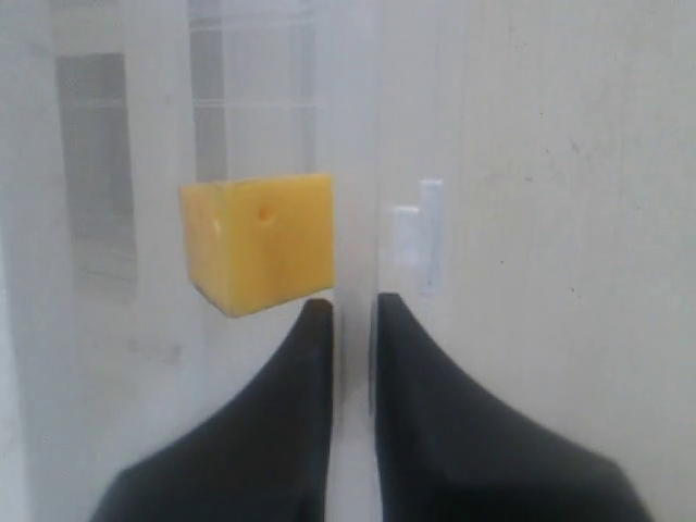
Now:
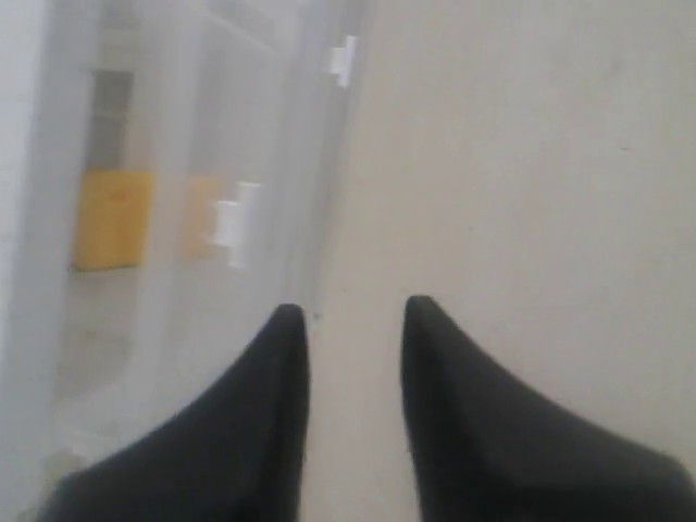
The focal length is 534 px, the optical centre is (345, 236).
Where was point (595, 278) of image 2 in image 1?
[681, 223]
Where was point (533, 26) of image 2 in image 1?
out of view
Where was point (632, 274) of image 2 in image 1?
out of view
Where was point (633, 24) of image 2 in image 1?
out of view
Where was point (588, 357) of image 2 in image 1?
[682, 311]
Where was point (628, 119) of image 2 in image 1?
out of view
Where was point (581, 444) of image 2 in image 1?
on the gripper
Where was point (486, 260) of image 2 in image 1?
[550, 217]
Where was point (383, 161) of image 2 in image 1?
[421, 124]
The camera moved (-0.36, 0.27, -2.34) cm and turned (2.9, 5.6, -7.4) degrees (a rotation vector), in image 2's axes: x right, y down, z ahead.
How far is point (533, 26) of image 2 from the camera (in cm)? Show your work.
Match in image 1: out of view, so can't triangulate
Depth ≈ 31.8 cm
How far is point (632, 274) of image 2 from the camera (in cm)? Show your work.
Match in image 1: out of view, so can't triangulate
Depth ≈ 30.4 cm
